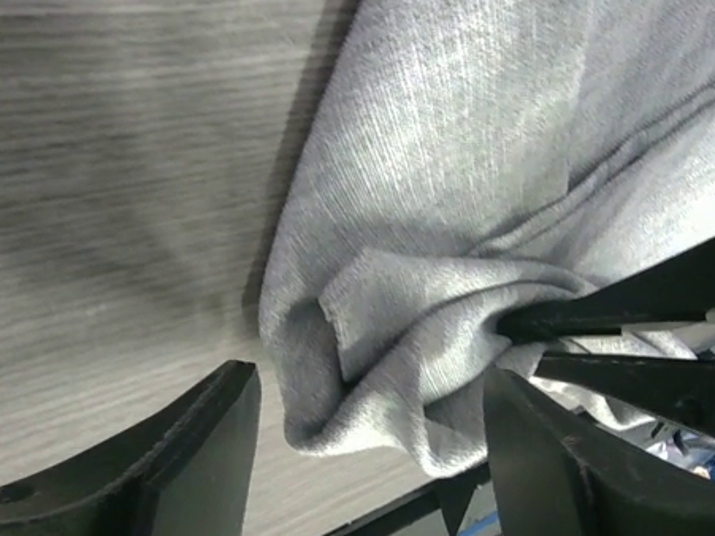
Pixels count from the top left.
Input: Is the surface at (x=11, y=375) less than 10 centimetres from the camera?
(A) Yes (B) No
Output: B
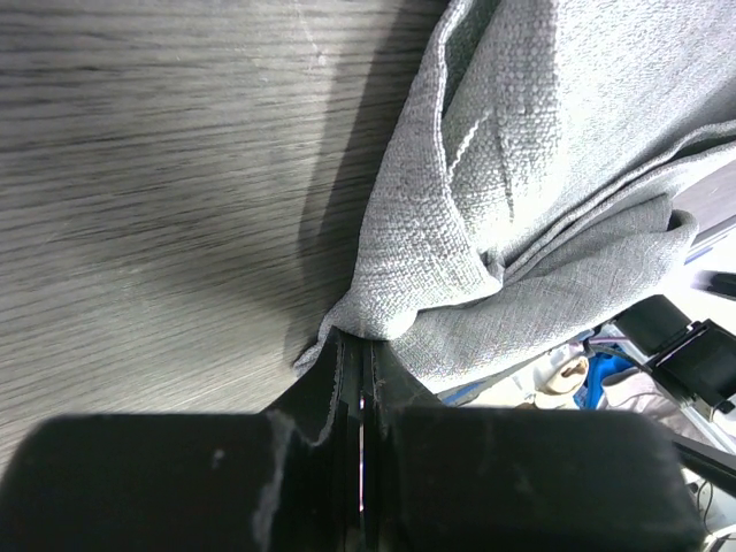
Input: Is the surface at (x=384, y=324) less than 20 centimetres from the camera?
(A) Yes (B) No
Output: A
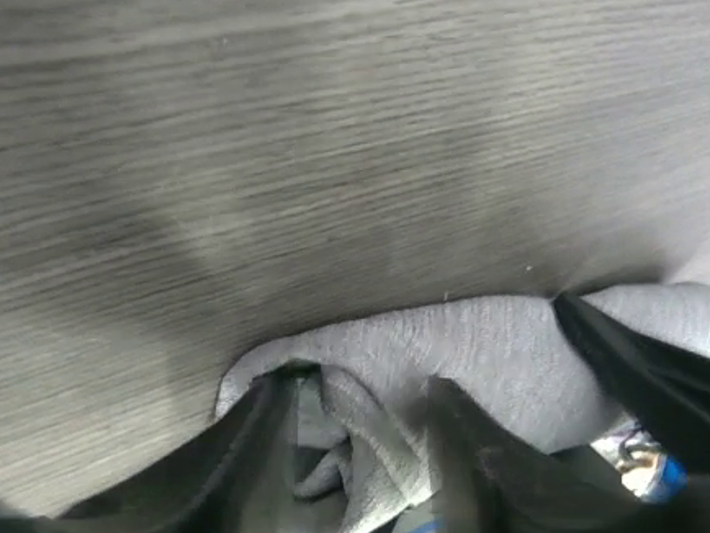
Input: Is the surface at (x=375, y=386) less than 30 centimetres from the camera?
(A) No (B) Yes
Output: B
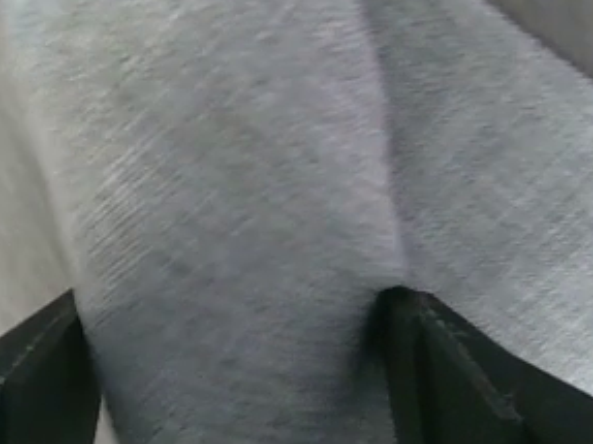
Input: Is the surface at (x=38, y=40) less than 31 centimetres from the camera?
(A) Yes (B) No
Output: A
